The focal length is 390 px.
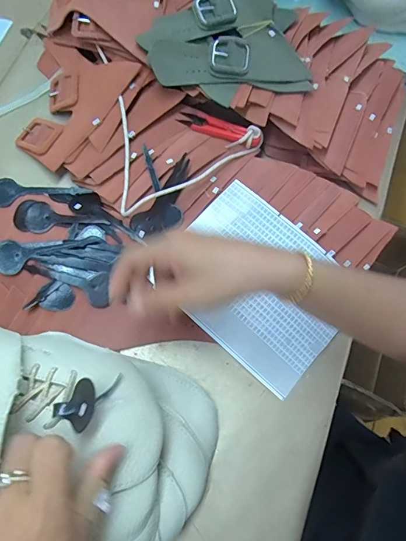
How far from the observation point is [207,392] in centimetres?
42.3

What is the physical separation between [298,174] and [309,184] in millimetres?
18

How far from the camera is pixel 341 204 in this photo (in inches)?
18.80

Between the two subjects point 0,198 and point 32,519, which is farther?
point 0,198

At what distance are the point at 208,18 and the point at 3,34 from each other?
0.29m

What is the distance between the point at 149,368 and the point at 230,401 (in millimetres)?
99

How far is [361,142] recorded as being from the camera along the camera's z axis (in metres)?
0.49

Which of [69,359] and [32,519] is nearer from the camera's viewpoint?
[32,519]

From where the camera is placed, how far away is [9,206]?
431mm

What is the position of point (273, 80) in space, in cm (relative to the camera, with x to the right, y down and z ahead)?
(8.2, -22.1, 45.7)

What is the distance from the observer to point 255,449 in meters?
0.41

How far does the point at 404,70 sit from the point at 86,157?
0.45m

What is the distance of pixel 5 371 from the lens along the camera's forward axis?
286 millimetres

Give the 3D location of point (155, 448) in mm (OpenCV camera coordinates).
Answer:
(-38, 142, 314)

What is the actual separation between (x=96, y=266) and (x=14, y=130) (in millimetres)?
224

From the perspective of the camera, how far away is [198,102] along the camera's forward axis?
1.567ft

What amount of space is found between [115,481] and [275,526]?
19.5cm

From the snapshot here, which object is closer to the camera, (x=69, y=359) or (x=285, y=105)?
(x=69, y=359)

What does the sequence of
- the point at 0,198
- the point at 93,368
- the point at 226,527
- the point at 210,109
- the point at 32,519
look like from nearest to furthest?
the point at 32,519, the point at 93,368, the point at 226,527, the point at 0,198, the point at 210,109

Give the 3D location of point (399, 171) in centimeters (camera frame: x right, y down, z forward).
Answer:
(67.6, -34.1, 134.9)

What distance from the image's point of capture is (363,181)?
491 mm

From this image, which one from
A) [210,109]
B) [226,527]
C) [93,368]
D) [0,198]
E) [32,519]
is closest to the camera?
[32,519]

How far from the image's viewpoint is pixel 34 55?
52.6 centimetres
